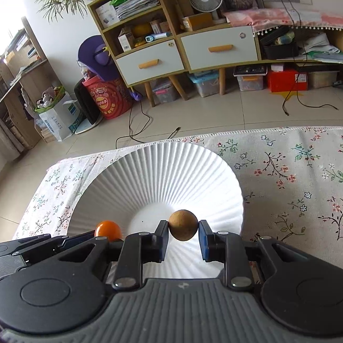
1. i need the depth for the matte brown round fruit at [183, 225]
about 12.9 centimeters
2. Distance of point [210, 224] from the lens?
about 17.9 centimeters
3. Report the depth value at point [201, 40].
about 79.9 centimeters
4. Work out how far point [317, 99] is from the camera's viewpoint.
about 75.5 centimeters
